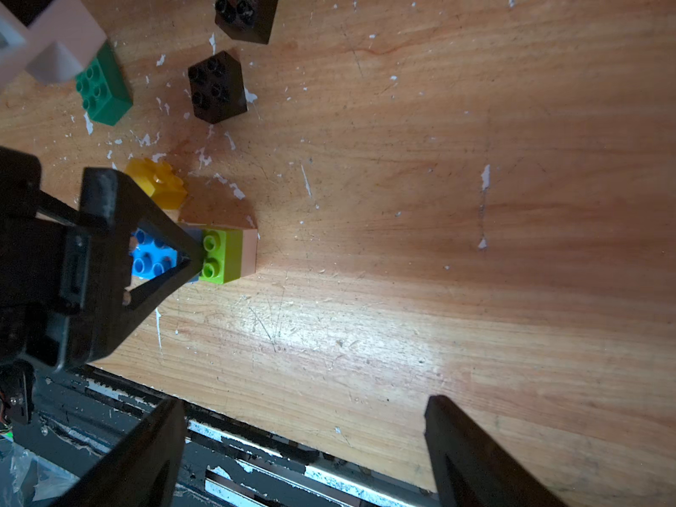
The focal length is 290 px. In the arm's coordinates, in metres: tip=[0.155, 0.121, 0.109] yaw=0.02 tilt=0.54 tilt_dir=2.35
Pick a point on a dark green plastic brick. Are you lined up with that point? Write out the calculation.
Dark green plastic brick: pixel (101, 86)
Spot straight below the gripper: (365, 320)
Gap right in the image: about -0.212 m
Gap up in the image: about 0.161 m
Image right, in the arm's axes = (cos(yaw), sin(yaw)) = (cos(0.02), sin(0.02)) = (1.000, 0.020)
Image up, in the arm's axes = (-sin(yaw), cos(yaw)) = (-0.020, 1.000)
Move = gap right * image right + gap up * image up = -0.212 * (1.000, 0.020) + 0.161 * (-0.020, 1.000) = (-0.215, 0.157) m
New position = tip + move = (0.155, 0.121) + (-0.215, 0.157) = (-0.060, 0.278) m
Distance to move = sqrt((-0.215)^2 + 0.157^2) = 0.266 m
Lined up (within 0.02 m)? 0.266 >= 0.02, so no
